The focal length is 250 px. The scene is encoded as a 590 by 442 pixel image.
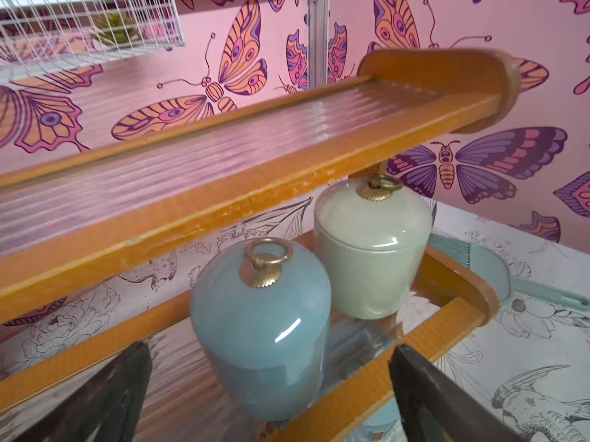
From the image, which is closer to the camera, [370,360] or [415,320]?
[370,360]

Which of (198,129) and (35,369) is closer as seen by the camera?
(198,129)

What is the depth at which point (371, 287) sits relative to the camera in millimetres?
173

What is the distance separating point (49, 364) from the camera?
0.17 meters

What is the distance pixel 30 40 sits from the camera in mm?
288

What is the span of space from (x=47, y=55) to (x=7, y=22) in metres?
0.06

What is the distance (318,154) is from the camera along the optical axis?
0.337 ft

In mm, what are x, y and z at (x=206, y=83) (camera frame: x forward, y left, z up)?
(481, 181, 260)

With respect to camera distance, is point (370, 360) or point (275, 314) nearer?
point (275, 314)

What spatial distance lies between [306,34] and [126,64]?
0.43 meters

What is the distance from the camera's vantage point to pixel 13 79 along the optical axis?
0.28 m

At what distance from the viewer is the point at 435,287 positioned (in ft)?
0.73

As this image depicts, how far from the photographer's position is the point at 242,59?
0.52 m

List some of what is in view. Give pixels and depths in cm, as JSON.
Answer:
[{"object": "pale green canister", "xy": [370, 263], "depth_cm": 16.0}, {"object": "blue canister", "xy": [262, 325], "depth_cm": 11.4}]

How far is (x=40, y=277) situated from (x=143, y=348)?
1.60 inches

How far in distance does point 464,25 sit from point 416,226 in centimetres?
47.8

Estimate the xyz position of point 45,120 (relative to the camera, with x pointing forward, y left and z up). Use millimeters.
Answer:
(329, 370, 140)

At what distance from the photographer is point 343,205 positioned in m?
0.17
